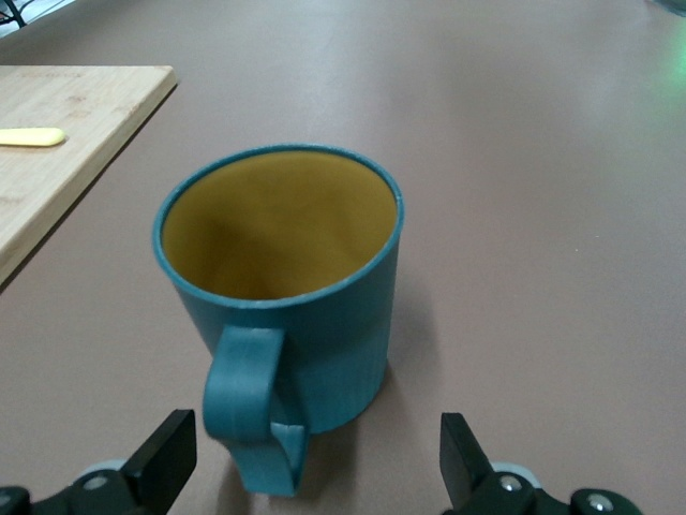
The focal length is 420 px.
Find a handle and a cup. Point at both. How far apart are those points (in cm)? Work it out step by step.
Handle: at (268, 450), depth ≈ 11.8 cm
Cup: at (274, 241), depth ≈ 18.5 cm
Difference across the image ≈ 6.3 cm
Depth difference = 18.5 - 11.8 = 6.7 cm
Total distance = √(difference across the image² + depth difference²) = √(6.3² + 6.7²) = 9.2 cm
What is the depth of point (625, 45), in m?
0.492
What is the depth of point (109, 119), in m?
0.350
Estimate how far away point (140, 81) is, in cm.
40.5
